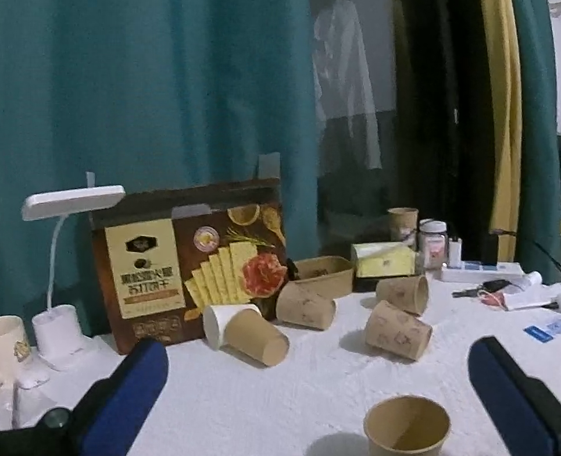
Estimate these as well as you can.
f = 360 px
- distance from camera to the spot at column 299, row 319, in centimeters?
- 59.9 centimeters.
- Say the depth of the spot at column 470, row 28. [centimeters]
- 106.8 centimeters.
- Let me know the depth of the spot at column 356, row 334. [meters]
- 0.573 meters.
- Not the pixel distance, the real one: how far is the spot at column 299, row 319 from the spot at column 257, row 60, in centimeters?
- 49.7 centimeters.
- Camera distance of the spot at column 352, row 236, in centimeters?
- 151.3 centimeters.
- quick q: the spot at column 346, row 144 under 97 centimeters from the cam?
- Nope.
